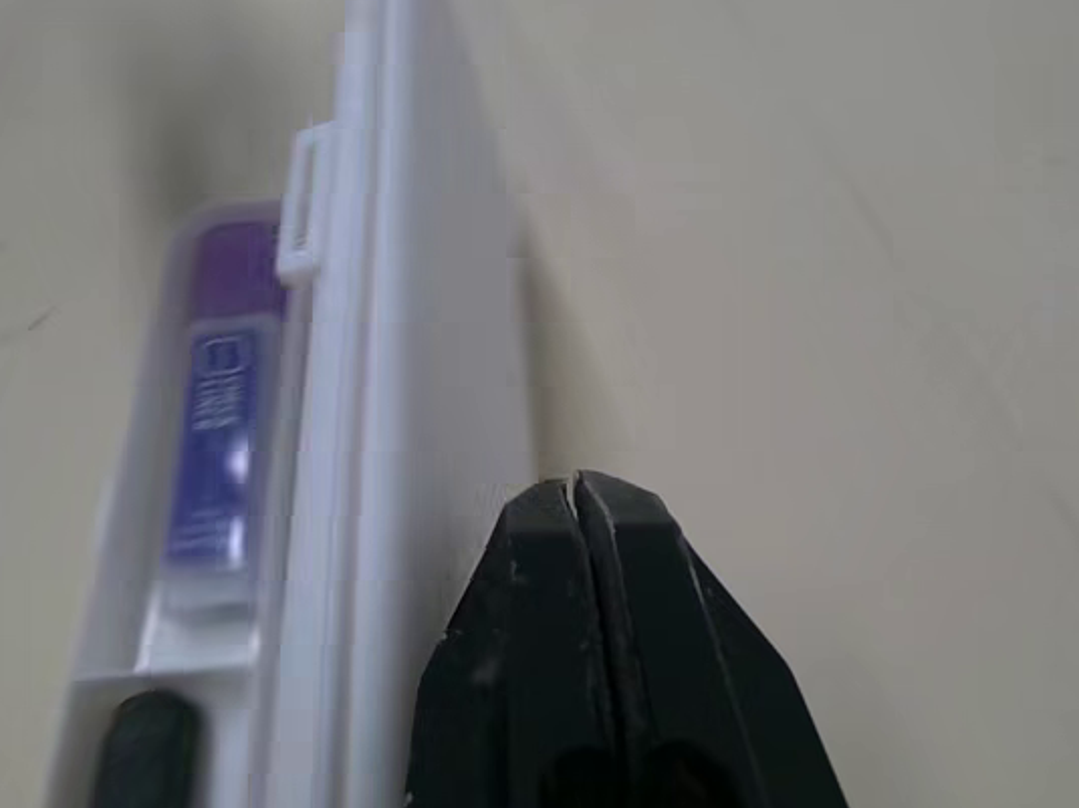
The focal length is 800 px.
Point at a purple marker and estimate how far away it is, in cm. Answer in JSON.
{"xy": [204, 545], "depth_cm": 17.8}
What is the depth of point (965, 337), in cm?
22.3
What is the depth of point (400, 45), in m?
0.12
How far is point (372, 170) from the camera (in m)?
0.11
